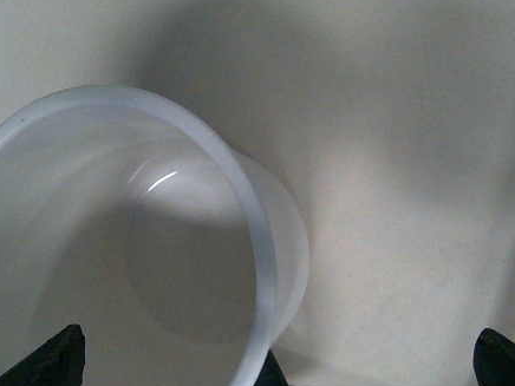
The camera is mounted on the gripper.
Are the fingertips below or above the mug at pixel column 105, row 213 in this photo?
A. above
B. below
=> B
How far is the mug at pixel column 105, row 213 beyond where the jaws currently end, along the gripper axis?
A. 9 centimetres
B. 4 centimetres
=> A
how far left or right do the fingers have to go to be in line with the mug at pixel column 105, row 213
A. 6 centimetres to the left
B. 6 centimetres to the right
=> A
